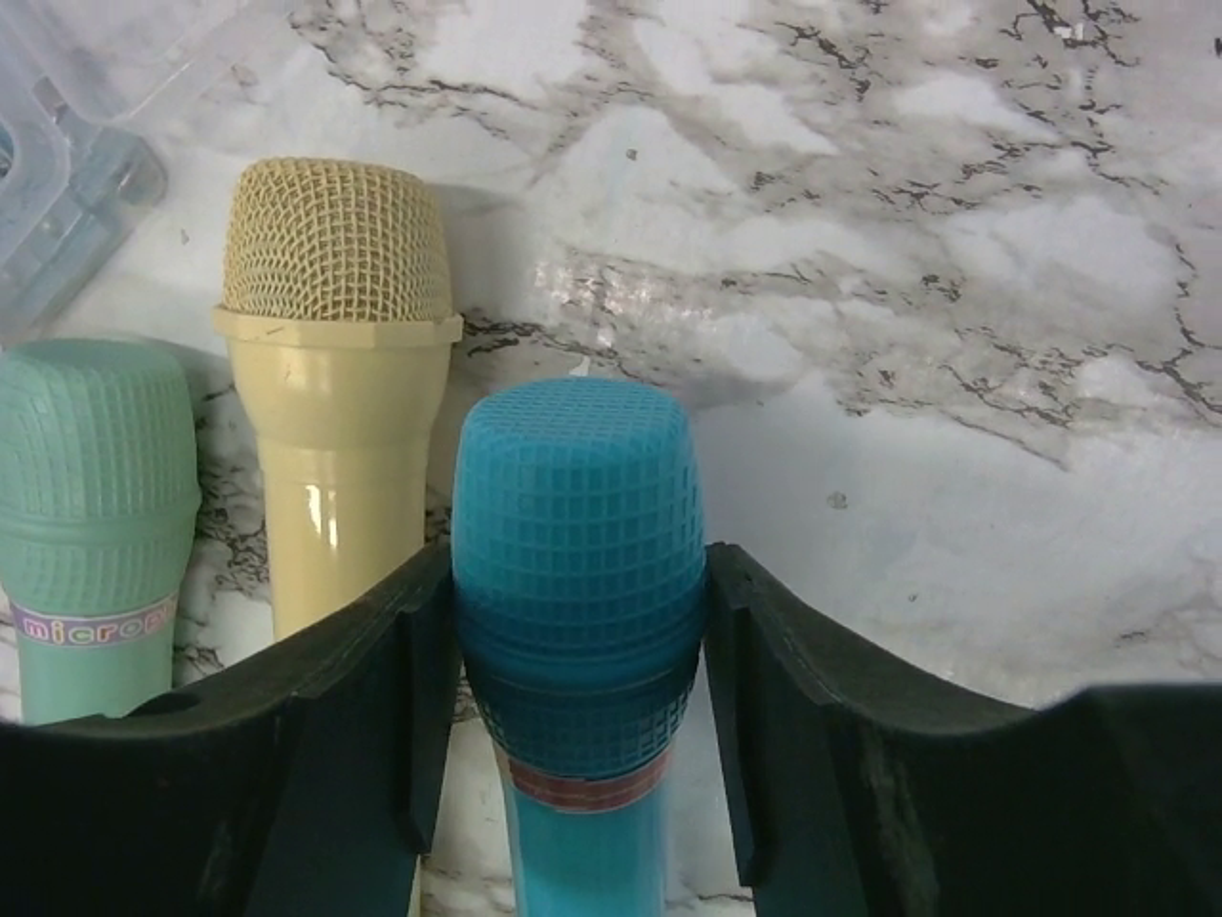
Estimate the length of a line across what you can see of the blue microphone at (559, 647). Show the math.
True size ~ 4.3 cm
Edge pixels: (463, 647), (697, 647)
Size in pixels = 697 - 463 = 234 px
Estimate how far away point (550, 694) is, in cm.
13.1
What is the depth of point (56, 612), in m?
0.176
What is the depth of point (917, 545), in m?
0.166
